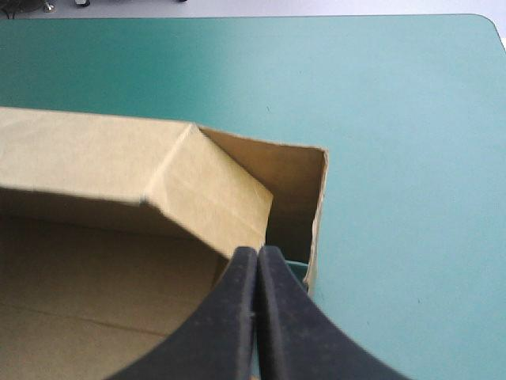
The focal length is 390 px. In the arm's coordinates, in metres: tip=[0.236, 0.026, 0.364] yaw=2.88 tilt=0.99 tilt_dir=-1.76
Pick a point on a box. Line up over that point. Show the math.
Box: at (143, 252)
Where the gripper would land: below the image
Offset right in the image ~ -0.141 m
Offset up in the image ~ 0.125 m
Image right, in the arm's axes = (cos(yaw), sin(yaw)) = (cos(2.88), sin(2.88)) = (-0.966, 0.259)
Image up, in the arm's axes = (-sin(yaw), cos(yaw)) = (-0.259, -0.966)
Move = offset right * image right + offset up * image up = -0.141 * (-0.966, 0.259) + 0.125 * (-0.259, -0.966) = (0.104, -0.157) m
New position = tip + move = (0.236, 0.026) + (0.104, -0.157) = (0.340, -0.131) m
Distance to move = sqrt(0.104**2 + (-0.157)**2) = 0.188 m
Lined up already (within 0.02 m)? 0.188 >= 0.02, so no
